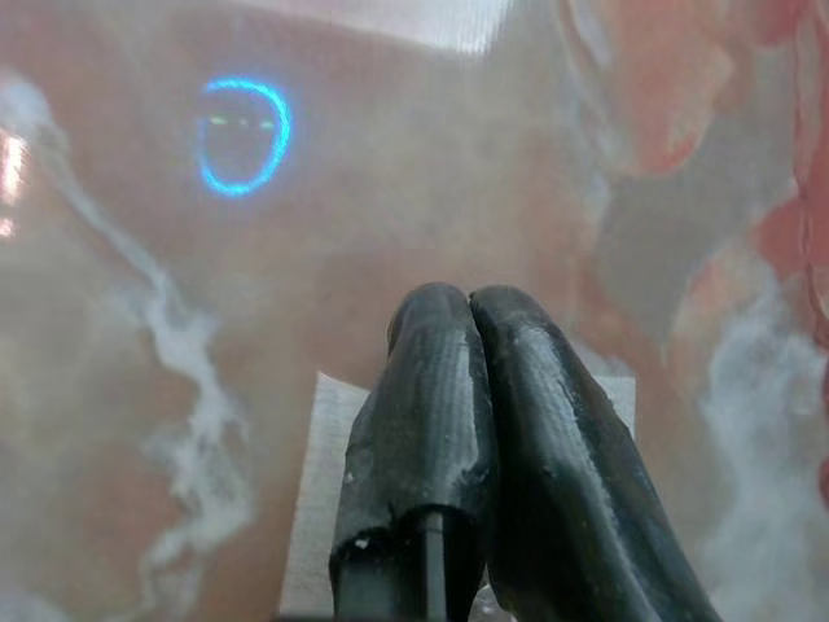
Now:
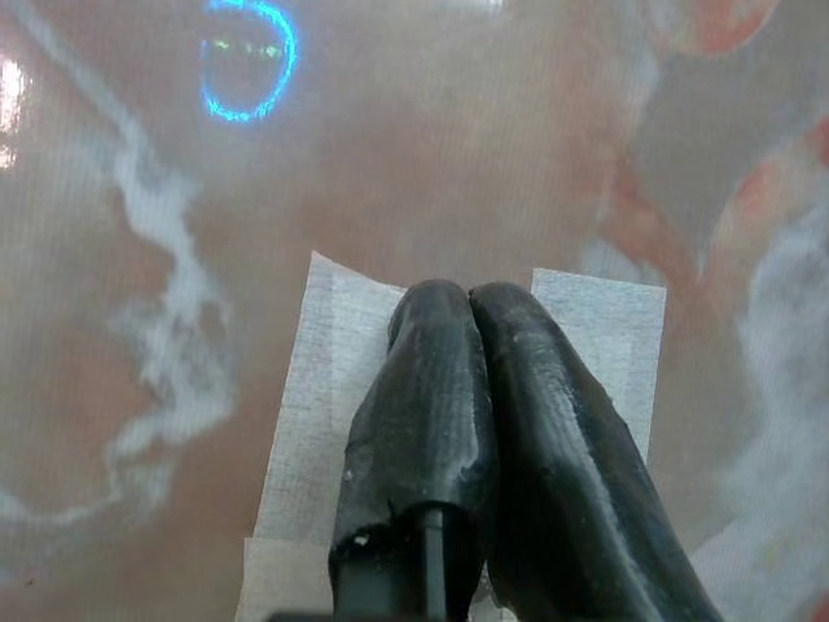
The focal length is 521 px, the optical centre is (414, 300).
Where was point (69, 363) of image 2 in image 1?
[108, 485]
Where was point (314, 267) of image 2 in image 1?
[320, 386]
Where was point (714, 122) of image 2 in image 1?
[663, 230]
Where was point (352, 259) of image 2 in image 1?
[354, 375]
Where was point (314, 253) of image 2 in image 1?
[319, 373]
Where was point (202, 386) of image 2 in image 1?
[226, 496]
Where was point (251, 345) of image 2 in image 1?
[268, 457]
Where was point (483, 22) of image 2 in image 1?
[456, 165]
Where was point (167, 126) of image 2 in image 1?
[191, 273]
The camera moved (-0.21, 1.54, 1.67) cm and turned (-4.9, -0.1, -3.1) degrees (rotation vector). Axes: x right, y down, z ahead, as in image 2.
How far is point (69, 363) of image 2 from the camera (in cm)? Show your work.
Same point in image 1: (108, 485)
Lens distortion: small
Corrected for the turn = (108, 485) rotated by (4.9, 0.1, 3.1) degrees = (109, 420)
Parallax in y = 420 − 363 = 57 px
Pixels from centre = 420 − 300 = 120 px
Depth = (focal length × move down − pixels from centre × move ahead) / parallax = (521 × 1.54 − 120 × 1.67) / 57 = (802.34 − 200.4) / 57 = 601.94 / 57 = 10.6 cm
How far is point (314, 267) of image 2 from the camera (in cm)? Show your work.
Same point in image 1: (320, 386)
Lens distortion: small
Corrected for the turn = (320, 386) rotated by (4.9, 0.1, 3.1) degrees = (319, 336)
Parallax in y = 336 − 267 = 69 px
Pixels from centre = 336 − 300 = 36 px
Depth = (focal length × move down − pixels from centre × move ahead) / parallax = (521 × 1.54 − 36 × 1.67) / 69 = (802.34 − 60.12) / 69 = 742.22 / 69 = 10.8 cm
